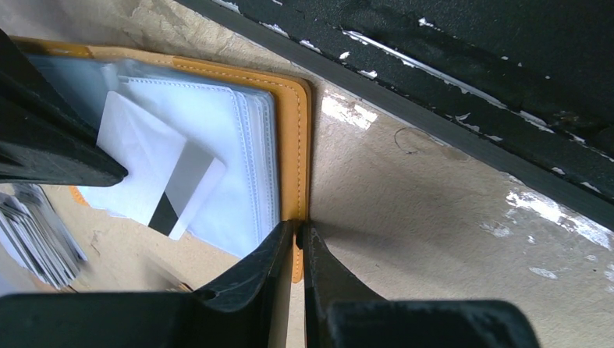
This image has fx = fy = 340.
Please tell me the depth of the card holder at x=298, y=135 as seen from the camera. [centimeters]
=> 12.5 centimeters
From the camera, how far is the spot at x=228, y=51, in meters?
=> 0.128 meters
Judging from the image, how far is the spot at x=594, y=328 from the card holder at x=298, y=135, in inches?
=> 4.6 inches
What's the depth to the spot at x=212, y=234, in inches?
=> 6.9 inches
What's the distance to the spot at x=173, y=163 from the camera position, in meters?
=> 0.155 meters
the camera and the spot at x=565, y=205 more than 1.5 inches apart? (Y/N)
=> Y
